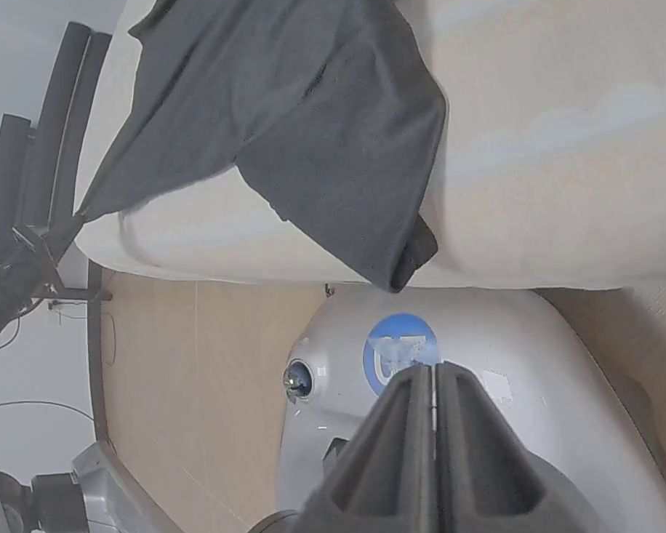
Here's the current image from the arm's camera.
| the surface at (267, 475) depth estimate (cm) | 102.6 |
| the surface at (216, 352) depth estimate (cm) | 119.7 |
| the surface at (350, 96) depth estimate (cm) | 18.5 |
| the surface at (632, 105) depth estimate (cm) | 9.8 |
